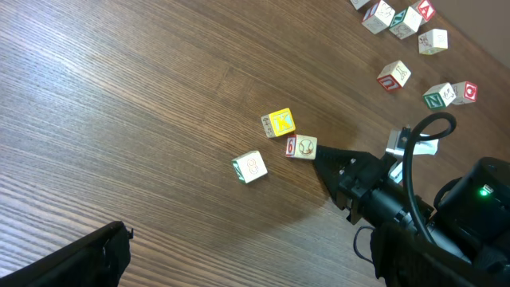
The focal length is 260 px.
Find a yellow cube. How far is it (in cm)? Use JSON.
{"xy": [279, 124], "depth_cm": 32.1}
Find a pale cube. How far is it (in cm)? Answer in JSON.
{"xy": [250, 168], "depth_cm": 30.6}
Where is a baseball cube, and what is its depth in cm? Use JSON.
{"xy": [301, 143], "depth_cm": 32.9}
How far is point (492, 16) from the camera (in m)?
0.428
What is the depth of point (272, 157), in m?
0.349
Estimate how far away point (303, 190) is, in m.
0.361
